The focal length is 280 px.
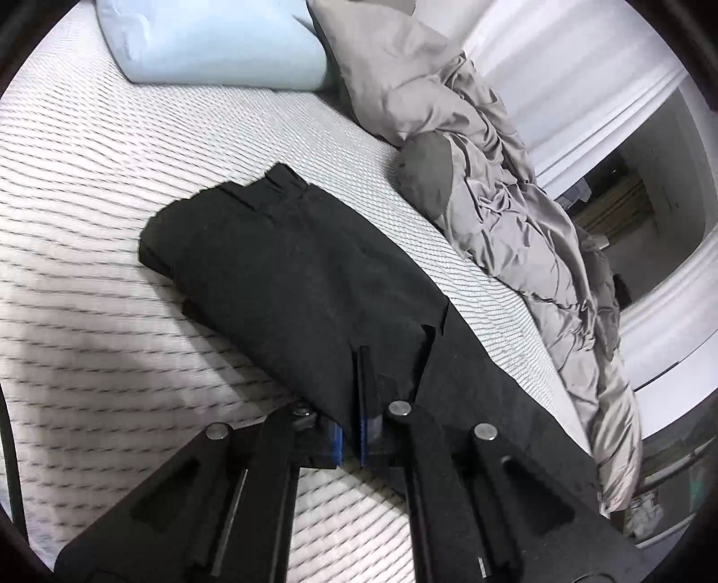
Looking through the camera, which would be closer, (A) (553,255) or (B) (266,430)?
(B) (266,430)

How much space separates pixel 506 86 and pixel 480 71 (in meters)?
0.188

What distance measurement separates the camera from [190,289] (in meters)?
0.111

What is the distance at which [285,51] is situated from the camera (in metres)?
0.308

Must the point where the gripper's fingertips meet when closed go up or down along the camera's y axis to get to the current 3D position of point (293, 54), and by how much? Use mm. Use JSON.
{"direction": "up", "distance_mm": 409}

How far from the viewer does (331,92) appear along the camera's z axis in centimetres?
50.0

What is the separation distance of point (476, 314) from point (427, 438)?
13.72 inches

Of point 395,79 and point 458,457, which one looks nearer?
point 458,457

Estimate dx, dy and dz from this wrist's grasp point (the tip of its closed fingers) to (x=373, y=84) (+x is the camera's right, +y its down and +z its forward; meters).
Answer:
(0.041, -0.416, 0.296)

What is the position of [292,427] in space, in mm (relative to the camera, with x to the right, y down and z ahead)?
(-18, 43, 74)

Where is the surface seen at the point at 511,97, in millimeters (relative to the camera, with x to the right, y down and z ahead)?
(1004, -1177, 1218)

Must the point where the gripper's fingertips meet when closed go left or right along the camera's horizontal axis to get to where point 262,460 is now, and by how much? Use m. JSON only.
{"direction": "left", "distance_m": 0.022}

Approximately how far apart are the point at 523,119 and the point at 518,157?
1151 millimetres

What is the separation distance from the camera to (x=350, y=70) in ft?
1.316

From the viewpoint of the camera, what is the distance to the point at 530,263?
0.522 m

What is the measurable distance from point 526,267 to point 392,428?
57.3cm

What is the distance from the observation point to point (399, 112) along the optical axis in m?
0.469

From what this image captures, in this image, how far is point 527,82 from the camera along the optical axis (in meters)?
1.108

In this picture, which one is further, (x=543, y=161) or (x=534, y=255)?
(x=543, y=161)

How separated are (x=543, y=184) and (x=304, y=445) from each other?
1979mm

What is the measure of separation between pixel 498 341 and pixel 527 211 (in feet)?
1.486

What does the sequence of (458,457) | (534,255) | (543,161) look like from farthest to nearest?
(543,161) → (534,255) → (458,457)

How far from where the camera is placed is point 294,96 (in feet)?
1.334

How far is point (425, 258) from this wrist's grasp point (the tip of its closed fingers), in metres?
0.250

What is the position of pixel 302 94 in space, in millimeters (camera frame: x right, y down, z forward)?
(-95, -367, 436)

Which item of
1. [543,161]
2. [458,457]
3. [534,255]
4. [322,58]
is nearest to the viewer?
[458,457]

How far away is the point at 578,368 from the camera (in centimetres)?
58.3
